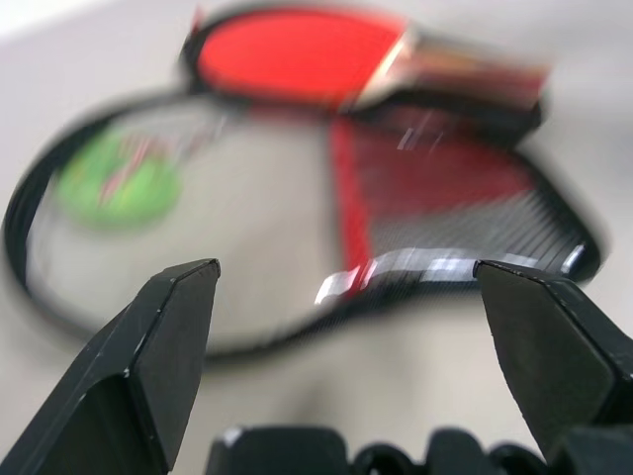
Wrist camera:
Can you tell how far the spot at pixel column 520, row 278 is from the camera? 3.3 in
How much distance lies between the spot at pixel column 526, row 175 and the spot at pixel column 520, row 278, point to point? 6.1 in
Let me check the distance from the spot at pixel column 606, row 321 to the spot at pixel column 575, row 292. 0.3 in
The spot at pixel column 196, row 270 or the spot at pixel column 526, row 175: which one is farther away from the camera? the spot at pixel column 526, row 175
